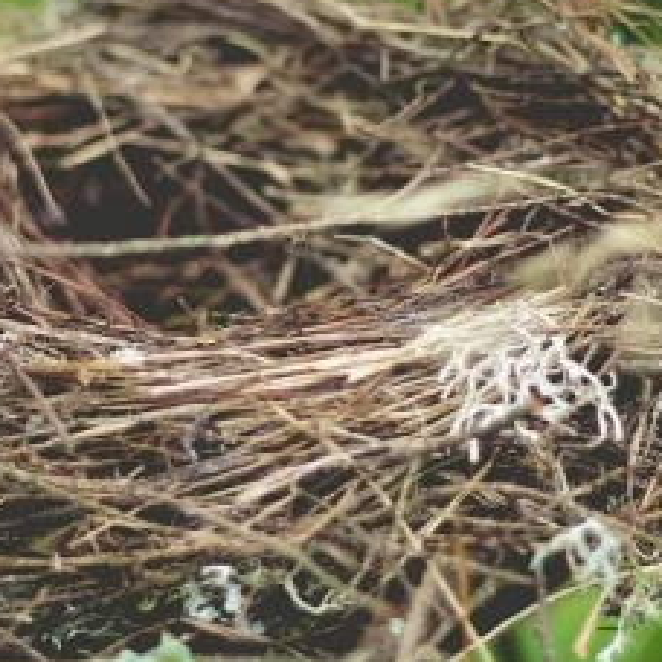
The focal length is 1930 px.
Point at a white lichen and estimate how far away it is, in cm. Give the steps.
Position in the image: (518, 378)
Edge pixels: (431, 341), (622, 422)
Span in pixels = sqrt((622 - 431)^2 + (422 - 341)^2) = 207 px
Physical span: about 2.2 cm
Depth = focal length * physical span / span in pixels = 1930 * 2.2 / 207 = 20.5 cm
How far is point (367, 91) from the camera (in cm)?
27.3
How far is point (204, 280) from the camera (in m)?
0.28
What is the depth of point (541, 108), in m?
0.26
